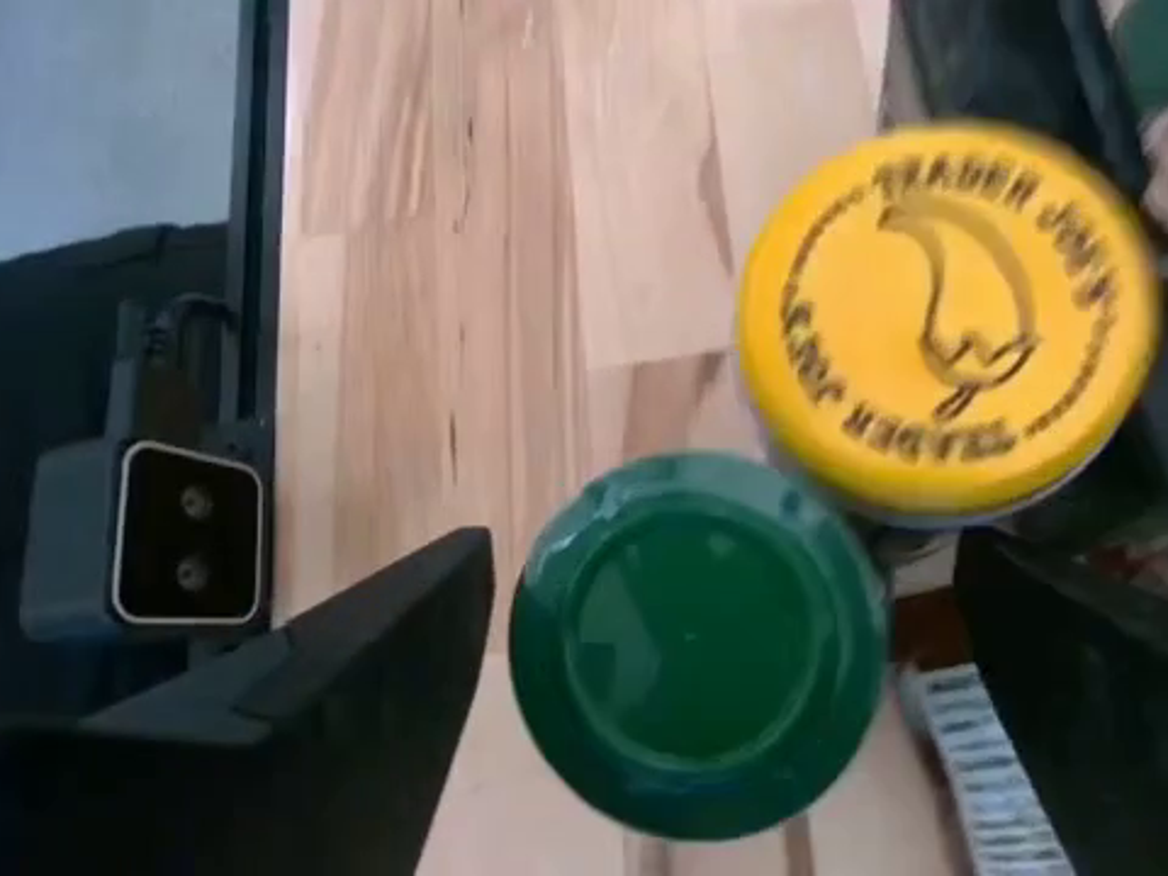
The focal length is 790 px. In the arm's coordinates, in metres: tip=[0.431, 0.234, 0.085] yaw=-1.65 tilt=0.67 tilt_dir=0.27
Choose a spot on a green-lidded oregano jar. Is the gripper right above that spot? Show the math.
Green-lidded oregano jar: pixel (699, 646)
Spot straight below the gripper: (735, 569)
Error right in the image: about -0.001 m
Error up in the image: about -0.010 m
Image right, in the arm's axes = (cos(yaw), sin(yaw)) = (cos(-1.65), sin(-1.65)) = (-0.079, -0.997)
Image up, in the arm's axes = (-sin(yaw), cos(yaw)) = (0.997, -0.079)
Move = error right * image right + error up * image up = -0.001 * (-0.079, -0.997) + (-0.010) * (0.997, -0.079) = (-0.010, 0.002) m
New position = tip + move = (0.431, 0.234) + (-0.010, 0.002) = (0.421, 0.236) m
Distance to move = sqrt((-0.010)^2 + 0.002^2) = 0.010 m
Lined up (within 0.02 m)? 0.010 < 0.02, so yes
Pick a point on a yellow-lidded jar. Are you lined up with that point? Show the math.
Yellow-lidded jar: pixel (940, 317)
Spot straight below the gripper: (735, 569)
Error right in the image: about 0.028 m
Error up in the image: about 0.027 m
Image right, in the arm's axes = (cos(yaw), sin(yaw)) = (cos(-1.65), sin(-1.65)) = (-0.079, -0.997)
Image up, in the arm's axes = (-sin(yaw), cos(yaw)) = (0.997, -0.079)
Move = error right * image right + error up * image up = 0.028 * (-0.079, -0.997) + 0.027 * (0.997, -0.079) = (0.025, -0.030) m
New position = tip + move = (0.431, 0.234) + (0.025, -0.030) = (0.456, 0.204) m
Distance to move = sqrt(0.025^2 + (-0.030)^2) = 0.039 m
Lined up (within 0.02 m)? 0.039 >= 0.02, so no
